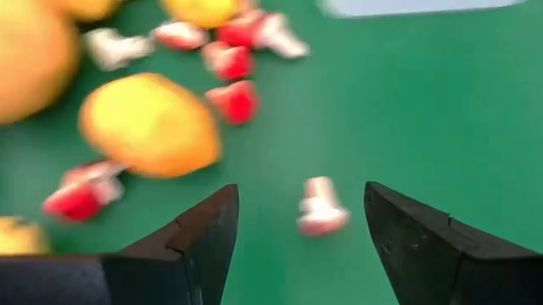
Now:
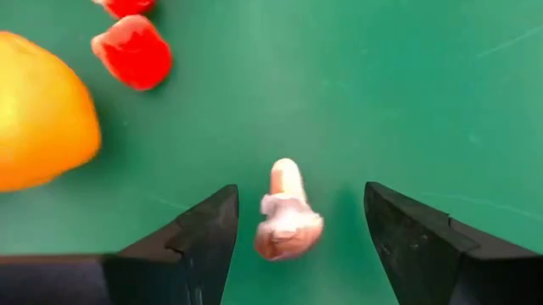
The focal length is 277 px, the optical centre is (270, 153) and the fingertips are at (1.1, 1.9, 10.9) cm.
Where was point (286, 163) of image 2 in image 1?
[321, 178]
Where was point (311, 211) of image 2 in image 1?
[340, 208]
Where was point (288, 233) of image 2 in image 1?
[321, 222]
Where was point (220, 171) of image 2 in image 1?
[282, 182]
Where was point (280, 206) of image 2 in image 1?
[314, 206]
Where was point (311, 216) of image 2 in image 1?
[339, 211]
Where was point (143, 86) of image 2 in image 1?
[238, 123]
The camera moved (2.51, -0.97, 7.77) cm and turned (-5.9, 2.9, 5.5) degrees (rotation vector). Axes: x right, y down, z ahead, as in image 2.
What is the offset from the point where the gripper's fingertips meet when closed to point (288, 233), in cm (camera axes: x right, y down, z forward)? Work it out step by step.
Same point in image 1: (321, 222)
Lens distortion: small
With the camera's turn undone = (321, 222) rotated by (5.9, -2.9, -5.5) degrees = (311, 188)
Parallax in y = 188 − 233 = -45 px
Pixels from centre = 188 − 153 = 35 px
Depth = (focal length × move down − pixels from centre × move ahead) / parallax = (277 × (-0.97) − 35 × 7.77) / (-45) = (-268.69 − 271.95) / (-45) = -540.64 / (-45) = 12.0 cm
Right of the camera = (x − centre x) × depth / focal length = (288 − 270) × 12.0 / 277 = 0.8 cm
Down from the camera = (y − centre y) × depth / focal length = (233 − 153) × 12.0 / 277 = 3.5 cm
From the fingertips = (right, down, depth) − fingertips = (0.8, 3.5, 12.0) − (1.1, 1.9, 10.9) = (-0.3, 1.6, 1.1) cm
Is that point where the fingertips would close? no
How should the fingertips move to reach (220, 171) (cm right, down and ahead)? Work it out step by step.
Same point in image 1: (282, 182)
Lens distortion: small
With the camera's turn undone = (282, 182) rotated by (5.9, -2.9, -5.5) degrees = (269, 153)
Parallax in x = 269 − 220 = 49 px
Pixels from centre = 269 − 270 = -1 px
Depth = (focal length × move right − pixels from centre × move ahead) / parallax = (277 × 2.51 − (-1) × 7.77) / 49 = (695.27 − (-7.77)) / 49 = 703.04 / 49 = 14.3 cm
Right of the camera = (x − centre x) × depth / focal length = (220 − 270) × 14.3 / 277 = -2.6 cm
Down from the camera = (y − centre y) × depth / focal length = (171 − 153) × 14.3 / 277 = 0.9 cm
From the fingertips = (right, down, depth) − fingertips = (-2.6, 0.9, 14.3) − (1.1, 1.9, 10.9) = (-3.7, -1.0, 3.4) cm
Is that point where the fingertips would close? no
